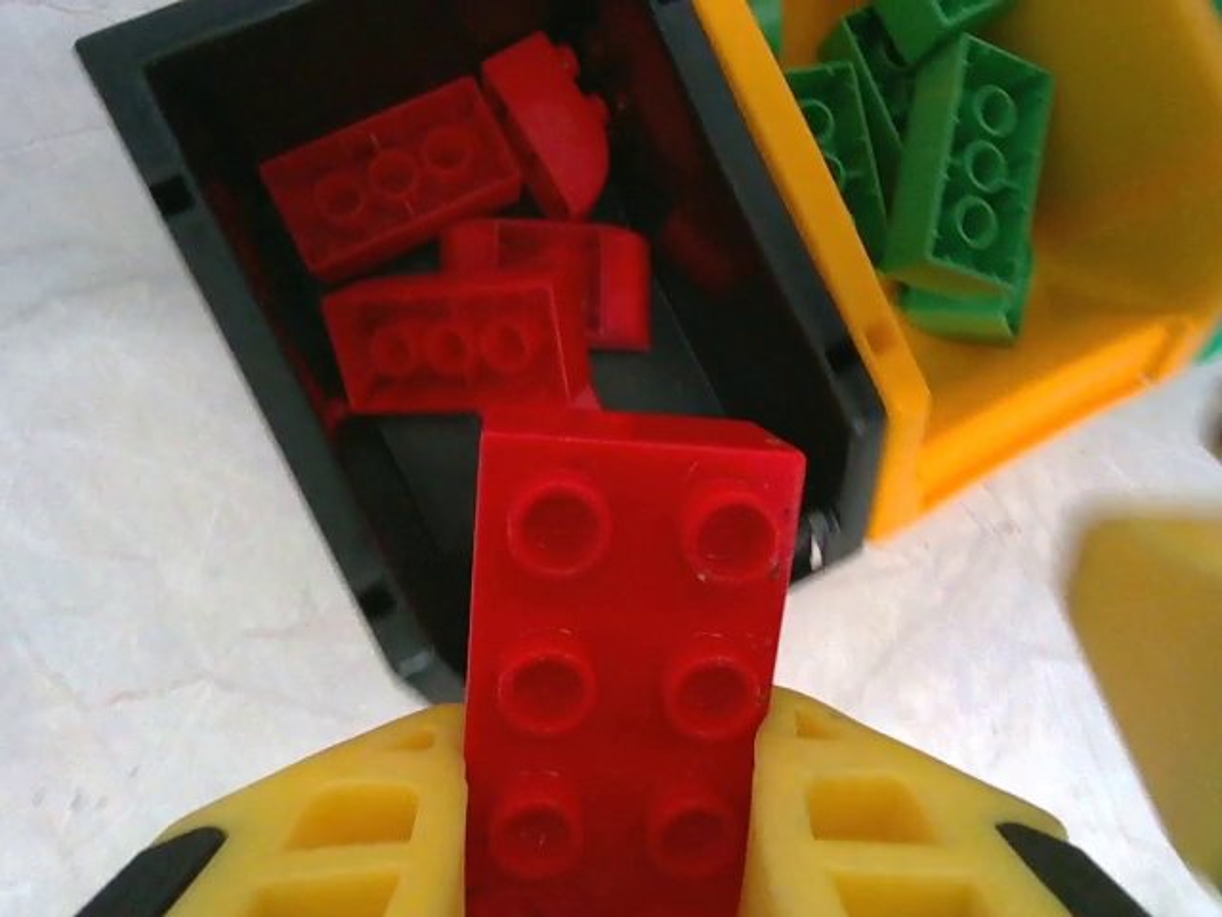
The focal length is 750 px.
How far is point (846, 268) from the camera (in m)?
0.167
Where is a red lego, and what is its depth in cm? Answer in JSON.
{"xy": [367, 191], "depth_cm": 20.8}
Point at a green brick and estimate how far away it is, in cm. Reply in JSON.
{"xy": [982, 104], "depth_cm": 21.1}
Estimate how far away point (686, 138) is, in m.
0.174
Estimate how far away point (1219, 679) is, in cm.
7.2
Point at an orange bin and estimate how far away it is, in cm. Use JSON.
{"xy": [1127, 295], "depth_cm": 22.5}
